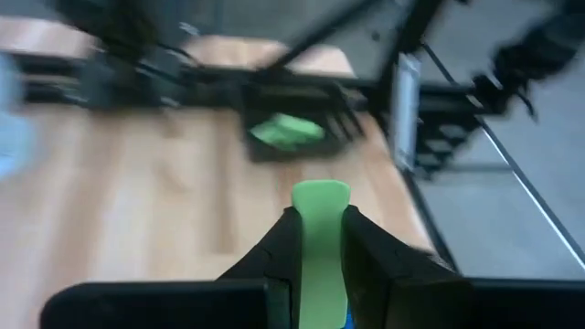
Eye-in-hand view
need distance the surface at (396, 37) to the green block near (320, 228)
37.6 cm
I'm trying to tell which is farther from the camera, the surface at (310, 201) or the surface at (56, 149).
The surface at (56, 149)
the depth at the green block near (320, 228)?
10.5 cm
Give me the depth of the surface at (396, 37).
39.7 cm
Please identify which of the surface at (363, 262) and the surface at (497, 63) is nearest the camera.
The surface at (363, 262)
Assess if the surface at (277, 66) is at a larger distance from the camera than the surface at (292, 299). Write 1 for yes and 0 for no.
1
